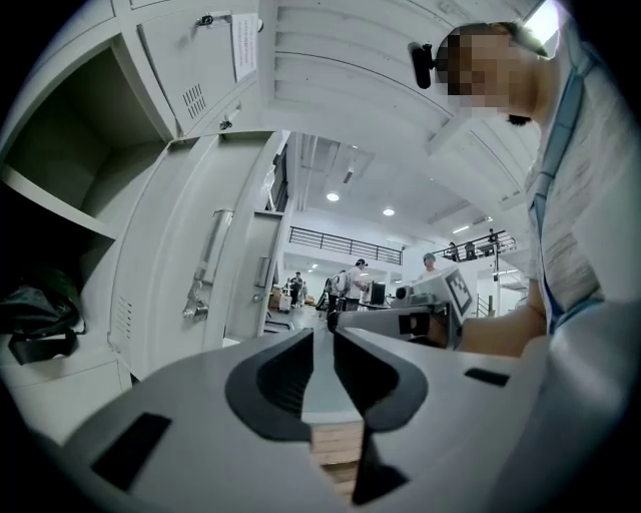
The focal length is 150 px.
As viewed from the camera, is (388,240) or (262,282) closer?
(262,282)

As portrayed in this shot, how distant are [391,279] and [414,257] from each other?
131.3cm

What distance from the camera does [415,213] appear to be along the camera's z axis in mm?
5237

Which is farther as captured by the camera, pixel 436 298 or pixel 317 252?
pixel 317 252

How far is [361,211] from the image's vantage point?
5848 millimetres

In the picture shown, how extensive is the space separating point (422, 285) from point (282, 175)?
4884 mm

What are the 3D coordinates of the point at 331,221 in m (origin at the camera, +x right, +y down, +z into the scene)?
(0.389, -1.411, 6.060)

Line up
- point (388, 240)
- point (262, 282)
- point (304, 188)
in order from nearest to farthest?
point (262, 282), point (304, 188), point (388, 240)

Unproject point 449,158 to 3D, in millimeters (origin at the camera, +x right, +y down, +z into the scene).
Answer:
(1478, -1132, 1250)

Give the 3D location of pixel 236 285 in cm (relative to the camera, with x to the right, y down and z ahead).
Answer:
(-25.3, 8.6, 41.4)

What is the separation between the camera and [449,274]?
0.510ft

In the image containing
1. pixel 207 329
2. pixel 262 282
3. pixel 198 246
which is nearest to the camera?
pixel 207 329

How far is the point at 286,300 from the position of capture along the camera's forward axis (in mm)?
3881

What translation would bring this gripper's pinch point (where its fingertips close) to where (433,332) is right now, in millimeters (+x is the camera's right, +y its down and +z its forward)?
(122, 35, 32)

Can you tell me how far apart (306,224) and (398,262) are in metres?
4.13

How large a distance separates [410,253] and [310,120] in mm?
5983

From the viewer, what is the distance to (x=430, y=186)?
13.058 feet

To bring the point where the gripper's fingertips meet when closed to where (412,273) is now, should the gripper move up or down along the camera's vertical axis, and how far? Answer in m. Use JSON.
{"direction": "down", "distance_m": 0.605}

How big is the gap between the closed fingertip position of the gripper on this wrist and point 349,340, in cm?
3.0

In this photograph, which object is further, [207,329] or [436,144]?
[436,144]

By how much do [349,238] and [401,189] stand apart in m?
2.65

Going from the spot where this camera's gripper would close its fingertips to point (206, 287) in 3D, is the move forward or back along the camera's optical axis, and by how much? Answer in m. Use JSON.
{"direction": "forward", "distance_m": 0.027}

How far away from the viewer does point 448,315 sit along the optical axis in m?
0.13

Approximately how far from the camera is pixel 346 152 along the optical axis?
384.9 centimetres

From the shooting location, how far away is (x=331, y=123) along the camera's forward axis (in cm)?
118.2

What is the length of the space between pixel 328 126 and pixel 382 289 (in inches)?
116.12

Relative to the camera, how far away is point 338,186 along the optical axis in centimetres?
499.5
